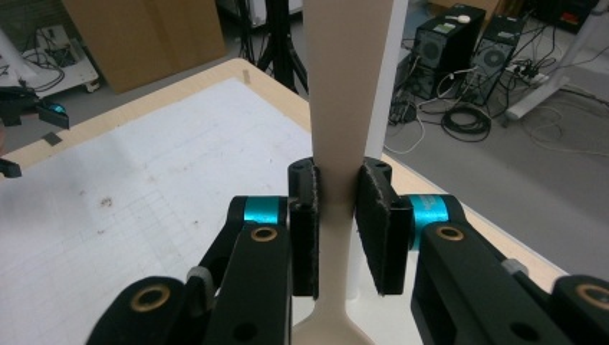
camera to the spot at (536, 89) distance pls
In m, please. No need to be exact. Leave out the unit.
1.6
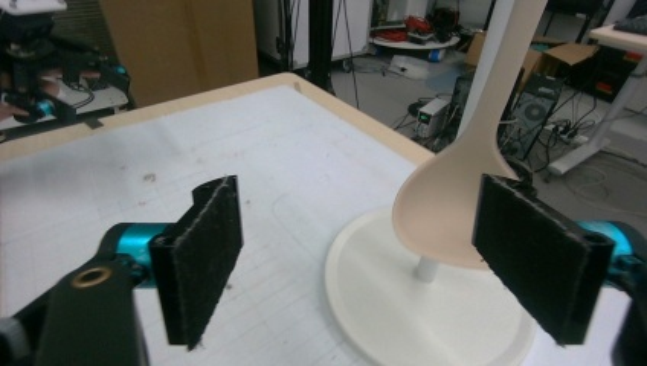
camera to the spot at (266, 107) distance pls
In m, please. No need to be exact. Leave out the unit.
0.6
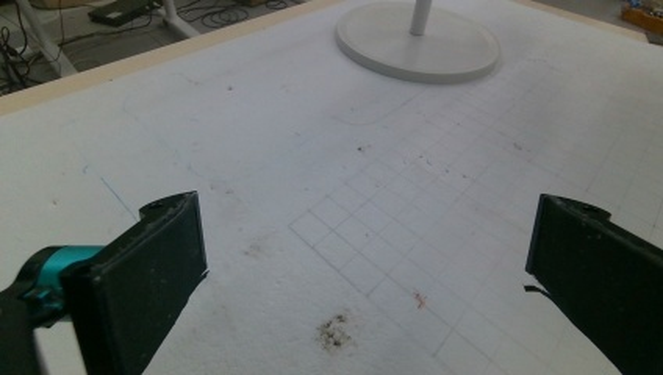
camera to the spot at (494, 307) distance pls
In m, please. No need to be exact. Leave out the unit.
0.2
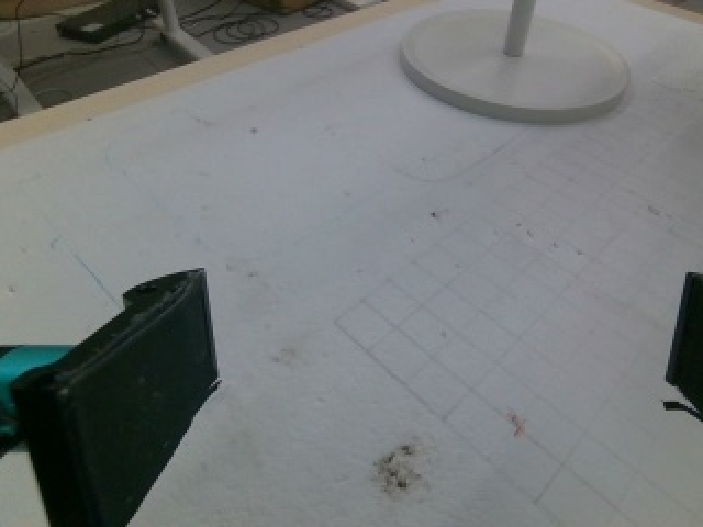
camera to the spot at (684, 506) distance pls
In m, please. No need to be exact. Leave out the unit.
0.2
